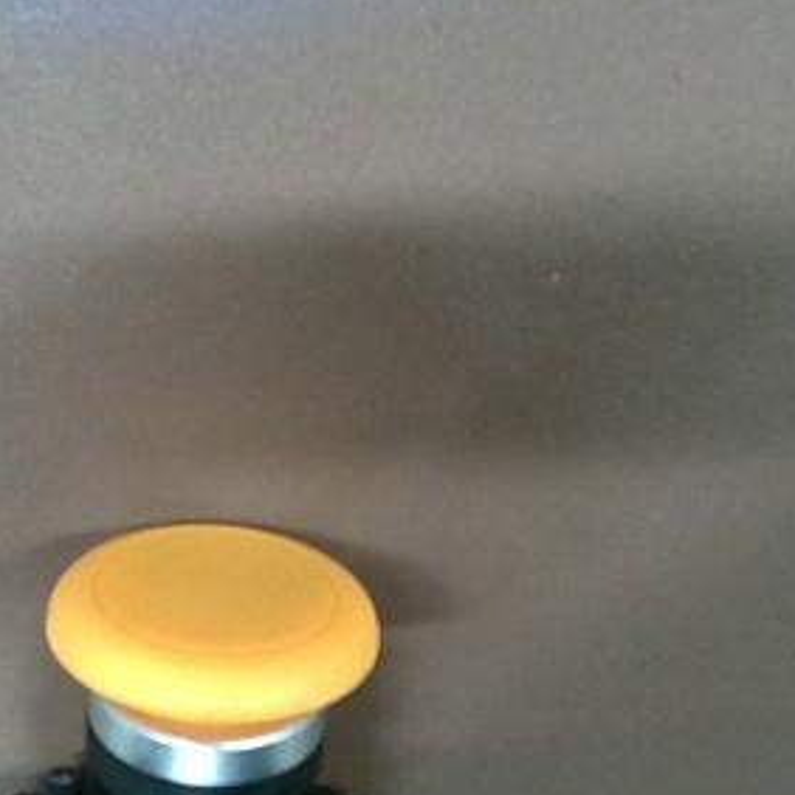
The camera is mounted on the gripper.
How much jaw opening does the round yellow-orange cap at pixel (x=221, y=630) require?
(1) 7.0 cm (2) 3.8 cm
2
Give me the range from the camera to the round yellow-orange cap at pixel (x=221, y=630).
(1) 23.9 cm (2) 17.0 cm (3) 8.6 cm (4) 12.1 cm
4
